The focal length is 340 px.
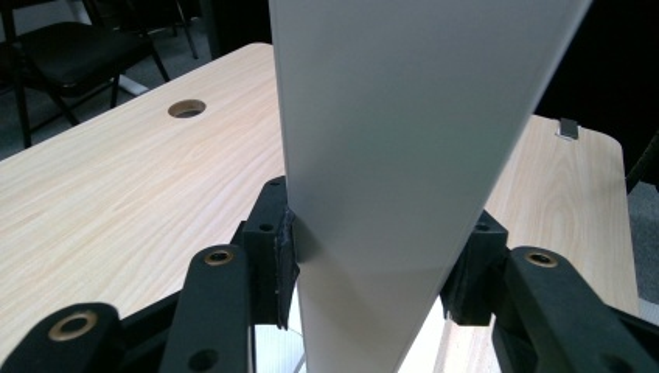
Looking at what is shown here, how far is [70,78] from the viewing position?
3.205ft

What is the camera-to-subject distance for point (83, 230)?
11.79 inches

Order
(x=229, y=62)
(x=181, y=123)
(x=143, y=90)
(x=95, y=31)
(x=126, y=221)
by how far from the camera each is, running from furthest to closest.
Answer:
1. (x=143, y=90)
2. (x=95, y=31)
3. (x=229, y=62)
4. (x=181, y=123)
5. (x=126, y=221)

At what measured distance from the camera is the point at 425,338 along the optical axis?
9.34 inches

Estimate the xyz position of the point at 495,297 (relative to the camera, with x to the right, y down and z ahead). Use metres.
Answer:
(0.038, 0.025, 0.077)

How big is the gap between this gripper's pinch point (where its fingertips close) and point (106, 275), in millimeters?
251

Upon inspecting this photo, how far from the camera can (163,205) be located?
32.4 centimetres

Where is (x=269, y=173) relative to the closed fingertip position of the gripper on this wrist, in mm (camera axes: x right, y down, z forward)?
(-74, -22, 250)

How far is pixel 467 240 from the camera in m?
0.069

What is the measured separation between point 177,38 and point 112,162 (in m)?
2.190

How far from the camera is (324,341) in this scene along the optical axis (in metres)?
0.116

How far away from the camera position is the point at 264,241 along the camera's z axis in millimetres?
74

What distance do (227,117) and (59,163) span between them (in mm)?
191

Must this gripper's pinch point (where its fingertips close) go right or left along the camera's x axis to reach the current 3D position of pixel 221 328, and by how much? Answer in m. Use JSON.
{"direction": "left", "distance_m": 0.026}

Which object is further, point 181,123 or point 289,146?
point 181,123

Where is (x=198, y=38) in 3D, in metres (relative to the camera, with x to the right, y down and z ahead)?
(-0.848, -0.963, 2.169)

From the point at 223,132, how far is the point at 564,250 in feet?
1.250

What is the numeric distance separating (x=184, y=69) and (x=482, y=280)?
6.872ft

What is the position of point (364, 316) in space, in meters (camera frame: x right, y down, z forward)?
(0.010, 0.036, 0.095)

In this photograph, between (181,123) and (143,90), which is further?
(143,90)

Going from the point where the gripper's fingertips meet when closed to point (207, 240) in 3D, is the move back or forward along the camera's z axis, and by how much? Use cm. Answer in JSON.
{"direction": "forward", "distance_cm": 18.3}

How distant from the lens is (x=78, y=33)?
1199 mm

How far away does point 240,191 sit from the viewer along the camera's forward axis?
342mm

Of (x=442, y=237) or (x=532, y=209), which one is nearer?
(x=442, y=237)

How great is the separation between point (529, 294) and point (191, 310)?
6.0 centimetres

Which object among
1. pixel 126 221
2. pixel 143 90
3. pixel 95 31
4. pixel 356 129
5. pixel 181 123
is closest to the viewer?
pixel 356 129

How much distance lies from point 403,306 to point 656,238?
1.509 m
